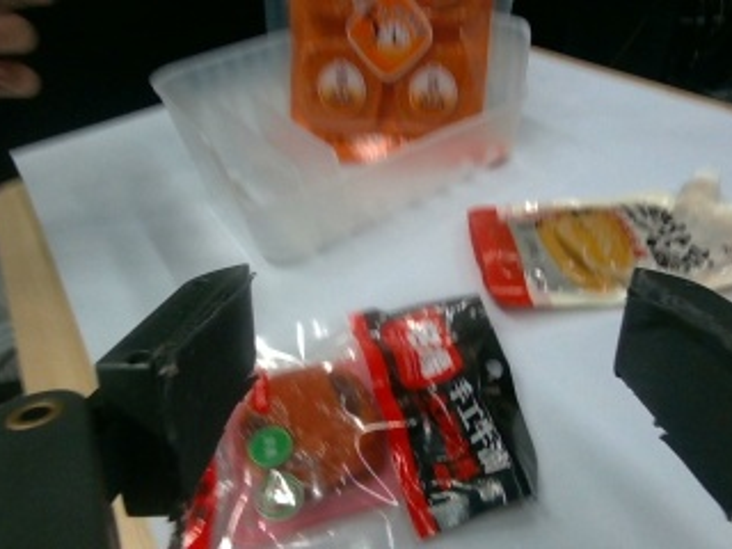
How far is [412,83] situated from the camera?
0.365 metres

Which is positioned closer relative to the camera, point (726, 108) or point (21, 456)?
point (21, 456)

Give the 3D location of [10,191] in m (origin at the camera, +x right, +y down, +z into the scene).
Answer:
(-0.316, -0.074, 0.452)

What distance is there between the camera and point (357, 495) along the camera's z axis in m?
0.195

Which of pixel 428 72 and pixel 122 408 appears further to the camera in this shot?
pixel 428 72

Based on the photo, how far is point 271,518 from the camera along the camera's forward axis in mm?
190

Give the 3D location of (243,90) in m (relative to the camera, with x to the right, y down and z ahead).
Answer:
(-0.092, -0.139, 0.378)

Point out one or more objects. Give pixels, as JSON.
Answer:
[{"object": "frosted translucent plastic tub", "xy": [280, 172]}]

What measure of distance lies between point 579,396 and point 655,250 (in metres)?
0.105

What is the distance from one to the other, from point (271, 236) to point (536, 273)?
0.505 ft

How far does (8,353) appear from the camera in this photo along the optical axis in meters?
1.192

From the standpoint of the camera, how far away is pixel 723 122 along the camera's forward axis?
0.391 meters

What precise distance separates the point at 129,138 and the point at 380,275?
1.069 ft

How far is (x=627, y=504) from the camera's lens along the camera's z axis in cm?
19.0

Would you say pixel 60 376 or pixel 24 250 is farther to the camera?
pixel 24 250

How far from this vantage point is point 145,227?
0.368 metres

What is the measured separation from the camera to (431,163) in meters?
0.330

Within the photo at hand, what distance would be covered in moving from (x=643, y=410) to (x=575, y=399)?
0.029 meters
